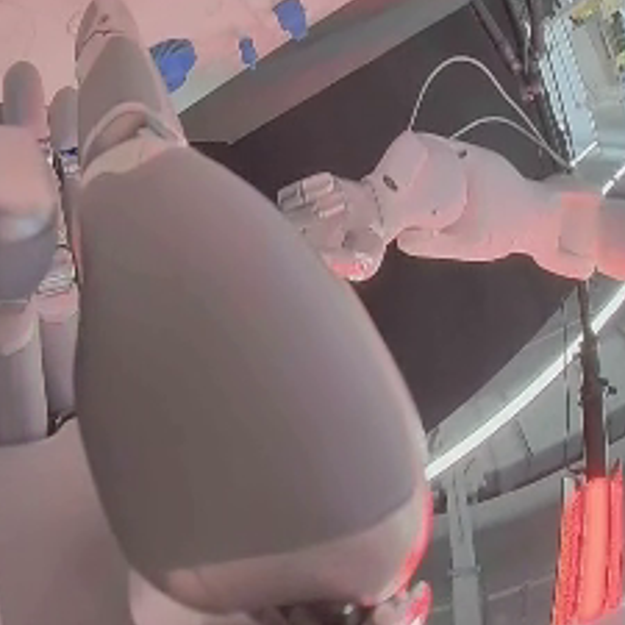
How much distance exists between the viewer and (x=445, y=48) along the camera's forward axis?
2.373 feet

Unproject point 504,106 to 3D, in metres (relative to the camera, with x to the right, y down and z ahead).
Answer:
(0.444, -0.317, 0.757)

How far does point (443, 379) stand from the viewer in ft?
4.36

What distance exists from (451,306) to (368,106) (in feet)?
2.26

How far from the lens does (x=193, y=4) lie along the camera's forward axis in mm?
205

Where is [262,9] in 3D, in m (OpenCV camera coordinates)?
(-0.030, -0.193, 0.262)

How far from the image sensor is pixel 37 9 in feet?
0.41

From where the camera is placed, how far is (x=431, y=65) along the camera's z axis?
73.1cm

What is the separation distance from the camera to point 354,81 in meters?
0.74

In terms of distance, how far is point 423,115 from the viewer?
75.7 centimetres

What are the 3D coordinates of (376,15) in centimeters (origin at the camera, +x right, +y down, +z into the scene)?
(10.5, -29.9, 43.9)

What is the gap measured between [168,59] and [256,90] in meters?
0.29

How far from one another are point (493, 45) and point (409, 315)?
688 millimetres

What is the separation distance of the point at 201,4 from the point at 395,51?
628 millimetres

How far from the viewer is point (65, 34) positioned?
0.515ft

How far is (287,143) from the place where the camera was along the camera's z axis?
0.79 metres

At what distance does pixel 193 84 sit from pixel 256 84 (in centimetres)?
15.6
